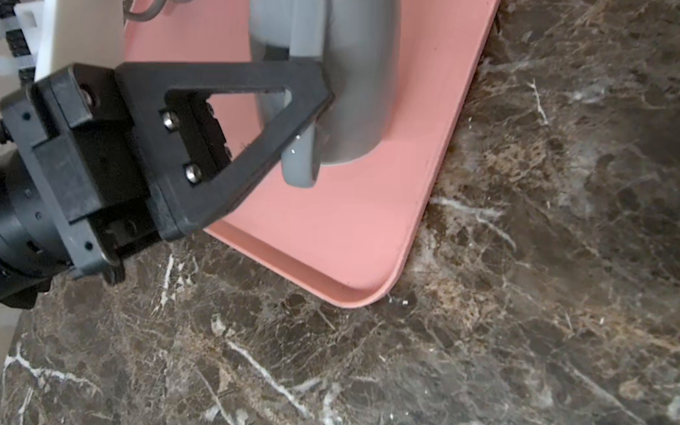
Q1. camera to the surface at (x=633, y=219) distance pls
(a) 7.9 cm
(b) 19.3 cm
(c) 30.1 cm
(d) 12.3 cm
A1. b

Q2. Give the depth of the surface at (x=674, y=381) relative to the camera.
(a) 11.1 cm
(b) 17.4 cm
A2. b

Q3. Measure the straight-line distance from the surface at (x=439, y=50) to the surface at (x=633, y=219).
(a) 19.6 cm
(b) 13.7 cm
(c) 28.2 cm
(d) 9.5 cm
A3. b

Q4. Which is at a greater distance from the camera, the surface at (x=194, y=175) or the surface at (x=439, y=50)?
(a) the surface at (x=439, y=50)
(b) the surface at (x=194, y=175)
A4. a

